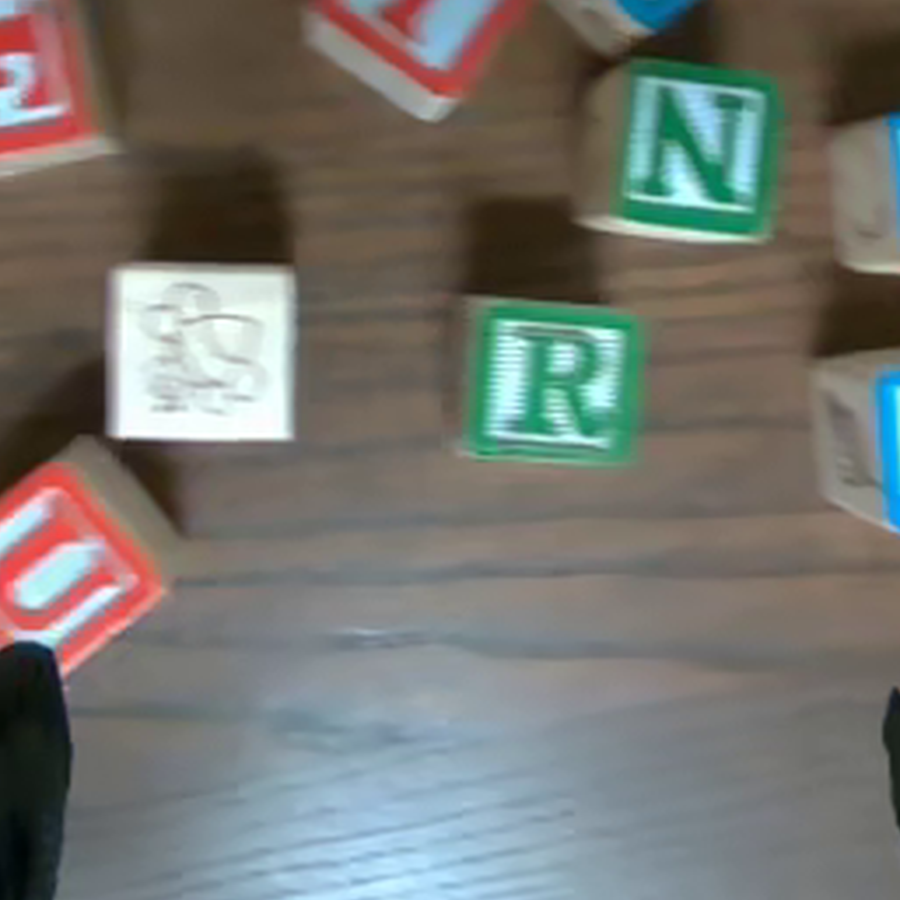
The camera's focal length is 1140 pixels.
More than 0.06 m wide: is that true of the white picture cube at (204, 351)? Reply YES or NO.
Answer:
NO
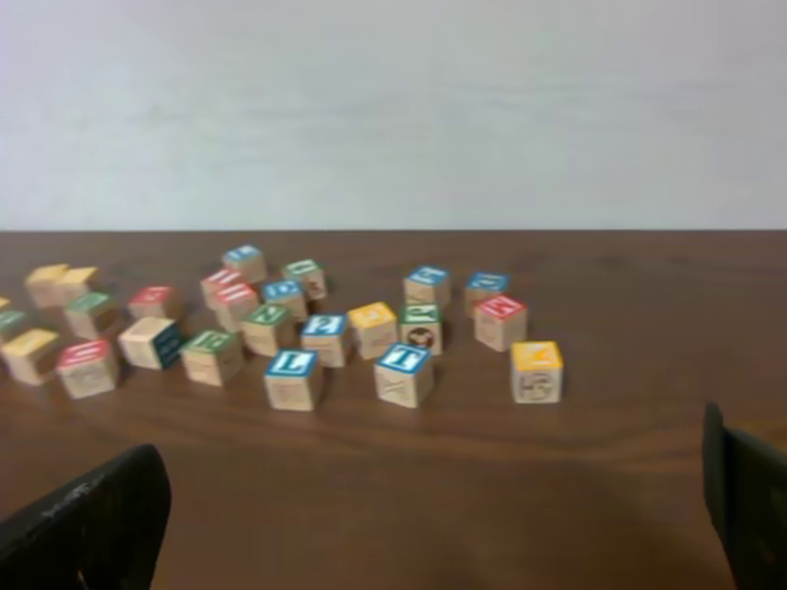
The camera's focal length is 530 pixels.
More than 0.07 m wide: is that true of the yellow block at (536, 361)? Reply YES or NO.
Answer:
NO
